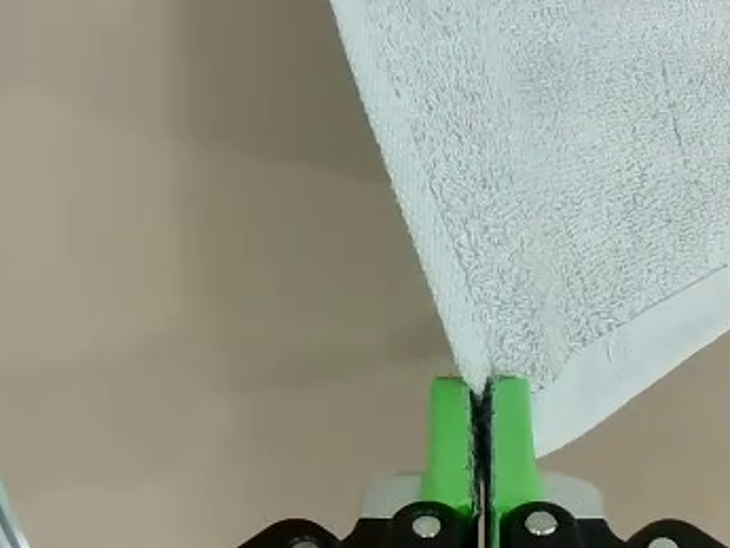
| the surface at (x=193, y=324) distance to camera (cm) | 24.2 |
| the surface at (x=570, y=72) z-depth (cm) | 19.8 |
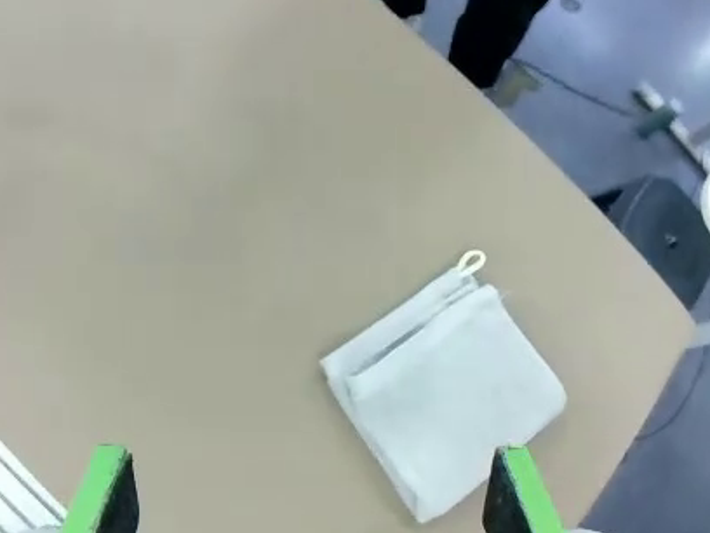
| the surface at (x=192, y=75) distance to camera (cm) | 59.8 |
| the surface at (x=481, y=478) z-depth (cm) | 54.8 |
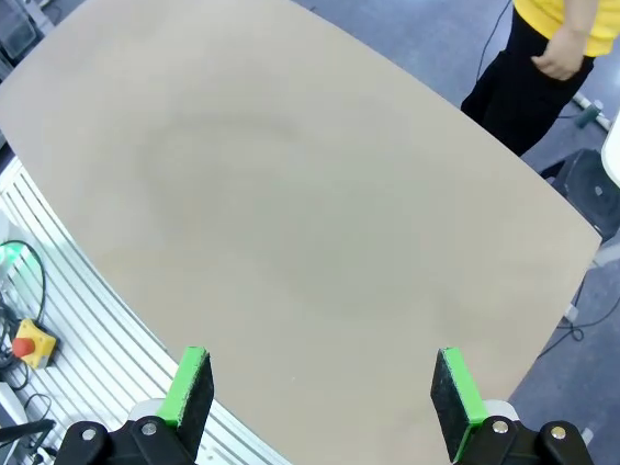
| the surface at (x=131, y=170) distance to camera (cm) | 61.8 |
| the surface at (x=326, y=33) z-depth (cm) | 67.5 |
